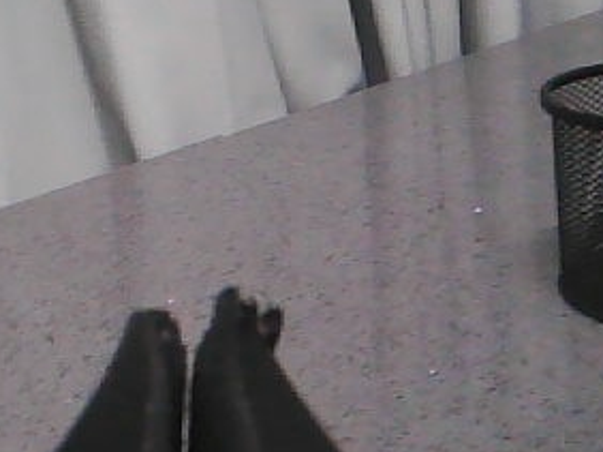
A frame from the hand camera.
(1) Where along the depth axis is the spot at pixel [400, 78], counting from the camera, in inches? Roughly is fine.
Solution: 33 inches
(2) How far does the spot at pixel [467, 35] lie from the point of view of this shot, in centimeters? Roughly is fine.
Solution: 91 centimeters
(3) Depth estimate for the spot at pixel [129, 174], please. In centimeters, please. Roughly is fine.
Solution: 71 centimeters
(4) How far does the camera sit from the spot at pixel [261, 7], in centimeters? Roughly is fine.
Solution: 80 centimeters
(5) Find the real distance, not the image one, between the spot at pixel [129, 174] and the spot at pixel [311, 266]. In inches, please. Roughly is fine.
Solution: 8 inches
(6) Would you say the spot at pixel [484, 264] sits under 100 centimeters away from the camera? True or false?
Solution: True
